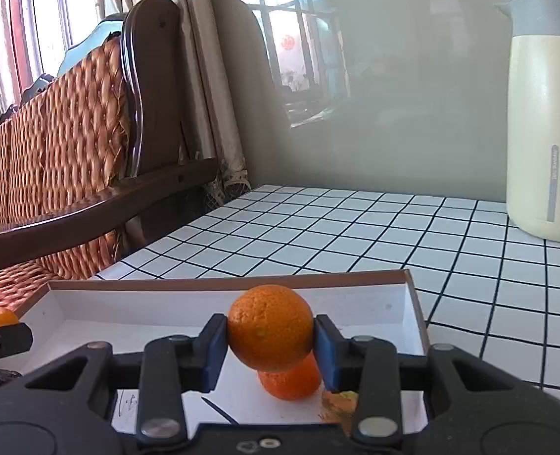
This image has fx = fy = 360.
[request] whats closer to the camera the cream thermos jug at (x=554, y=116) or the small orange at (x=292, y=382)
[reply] small orange
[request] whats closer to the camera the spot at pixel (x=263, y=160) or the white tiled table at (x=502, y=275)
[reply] white tiled table at (x=502, y=275)
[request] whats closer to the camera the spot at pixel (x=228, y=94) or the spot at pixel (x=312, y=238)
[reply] spot at pixel (x=312, y=238)
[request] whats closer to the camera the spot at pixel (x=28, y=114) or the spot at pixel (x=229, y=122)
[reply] spot at pixel (x=229, y=122)
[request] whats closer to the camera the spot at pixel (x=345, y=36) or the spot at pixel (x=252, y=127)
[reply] spot at pixel (x=345, y=36)
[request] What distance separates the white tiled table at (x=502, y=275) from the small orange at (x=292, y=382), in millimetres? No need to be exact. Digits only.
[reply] 221
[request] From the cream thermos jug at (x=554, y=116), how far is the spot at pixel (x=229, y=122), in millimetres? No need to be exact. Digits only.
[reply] 547
